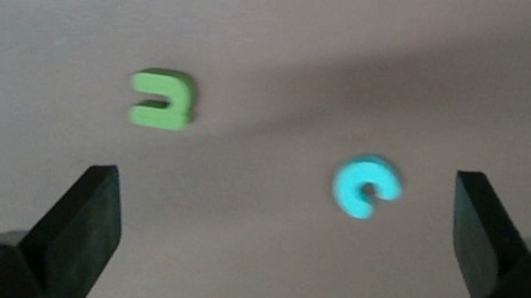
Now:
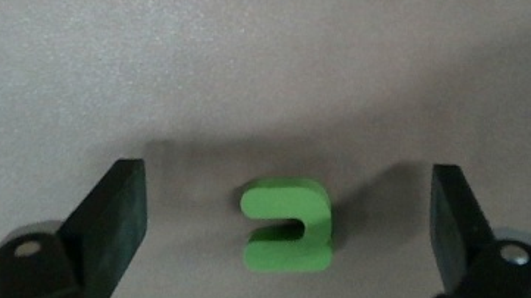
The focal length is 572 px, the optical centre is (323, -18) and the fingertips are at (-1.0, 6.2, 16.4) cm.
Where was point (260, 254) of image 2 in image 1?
[141, 114]
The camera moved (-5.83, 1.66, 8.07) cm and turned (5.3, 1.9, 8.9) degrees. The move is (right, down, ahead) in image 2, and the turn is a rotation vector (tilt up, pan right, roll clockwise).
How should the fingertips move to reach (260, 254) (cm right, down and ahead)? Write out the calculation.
Same point in image 1: (141, 114)
Lens distortion: small
Without the rotation = (141, 114) rotated by (-5.3, -1.9, -8.9) degrees = (142, 202)
Shift in x = 142 - 260 = -118 px
Pixels from centre = 142 - 323 = -181 px
Depth = (focal length * move right - pixels from centre * move ahead) / shift = (572 * (-5.83) - (-181) * 8.07) / (-118) = (-3334.76 - (-1460.67)) / (-118) = -1874.09 / (-118) = 15.9 cm
Right of the camera = (x - centre x) * depth / focal length = (260 - 323) * 15.9 / 572 = -1.8 cm
Down from the camera = (y - centre y) * depth / focal length = (254 - (-18)) * 15.9 / 572 = 7.6 cm
From the fingertips = (right, down, depth) - fingertips = (-1.8, 7.6, 15.9) - (-1.0, 6.2, 16.4) = (-0.8, 1.4, -0.5) cm
Between the fingers? maybe
